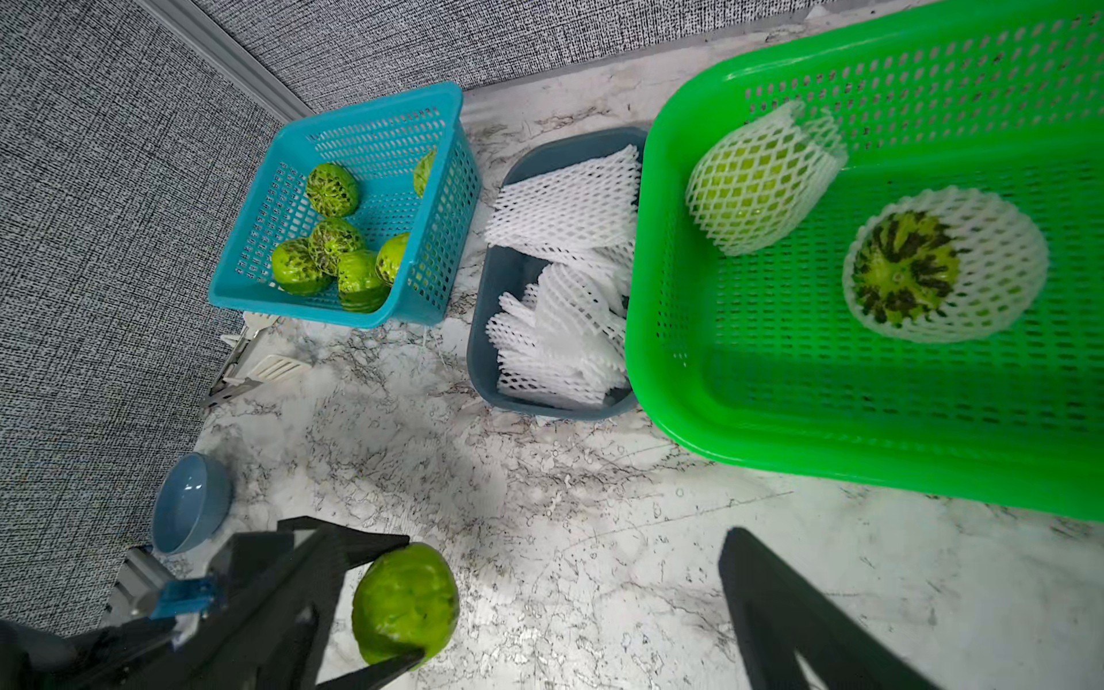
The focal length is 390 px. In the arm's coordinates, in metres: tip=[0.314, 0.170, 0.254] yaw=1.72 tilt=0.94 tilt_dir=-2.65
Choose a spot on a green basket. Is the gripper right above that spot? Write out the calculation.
Green basket: pixel (778, 418)
Spot straight below the gripper: (671, 526)
Error right in the picture ≈ 0.085 m
Error up in the picture ≈ 0.070 m
Picture right, in the arm's axes = (cos(yaw), sin(yaw)) = (cos(1.72), sin(1.72)) = (-0.149, 0.989)
Picture up, in the arm's axes = (-sin(yaw), cos(yaw)) = (-0.989, -0.149)
Move = error right * picture right + error up * picture up = 0.085 * (-0.149, 0.989) + 0.070 * (-0.989, -0.149) = (-0.082, 0.074) m
New position = tip + move = (0.314, 0.170) + (-0.082, 0.074) = (0.232, 0.244) m
Distance to move = sqrt((-0.082)^2 + 0.074^2) = 0.110 m
Lined up (within 0.02 m)? 0.110 >= 0.02, so no
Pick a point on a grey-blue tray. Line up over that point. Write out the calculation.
Grey-blue tray: pixel (537, 405)
Spot straight below the gripper: (671, 526)
Error right in the picture ≈ -0.094 m
Error up in the picture ≈ 0.086 m
Picture right, in the arm's axes = (cos(yaw), sin(yaw)) = (cos(1.72), sin(1.72)) = (-0.149, 0.989)
Picture up, in the arm's axes = (-sin(yaw), cos(yaw)) = (-0.989, -0.149)
Move = error right * picture right + error up * picture up = -0.094 * (-0.149, 0.989) + 0.086 * (-0.989, -0.149) = (-0.071, -0.106) m
New position = tip + move = (0.314, 0.170) + (-0.071, -0.106) = (0.243, 0.064) m
Distance to move = sqrt((-0.071)^2 + (-0.106)^2) = 0.128 m
Lined up before the move (within 0.02 m)? 0.128 >= 0.02, so no
